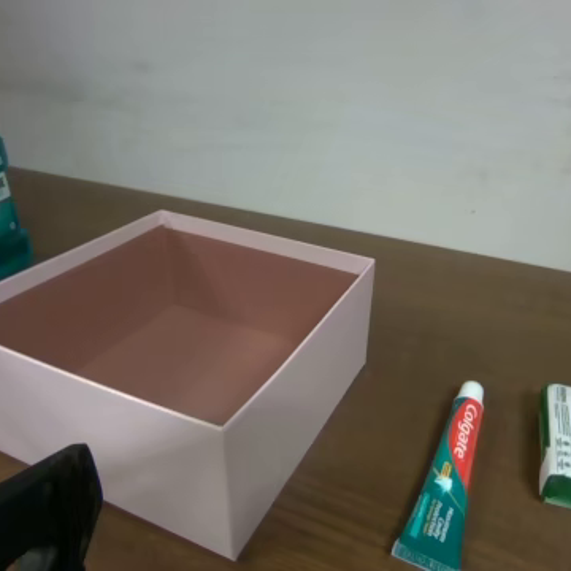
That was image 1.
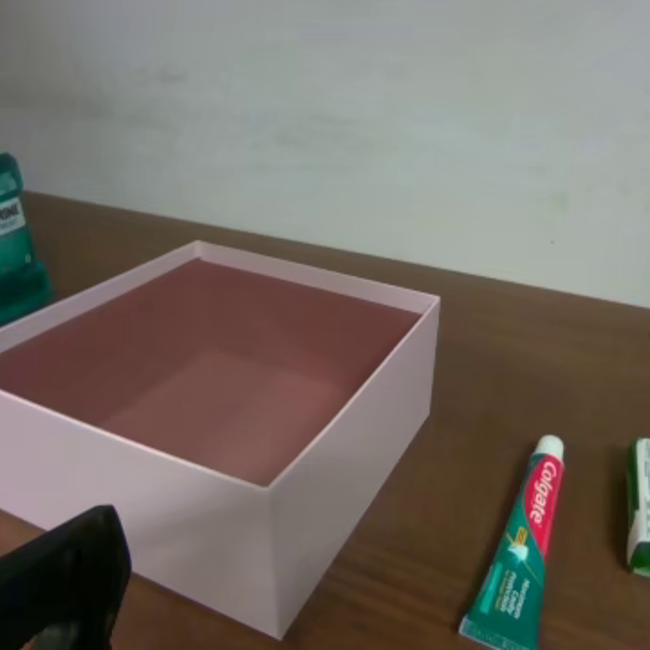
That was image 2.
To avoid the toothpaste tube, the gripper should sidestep left.
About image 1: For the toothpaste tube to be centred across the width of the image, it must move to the left.
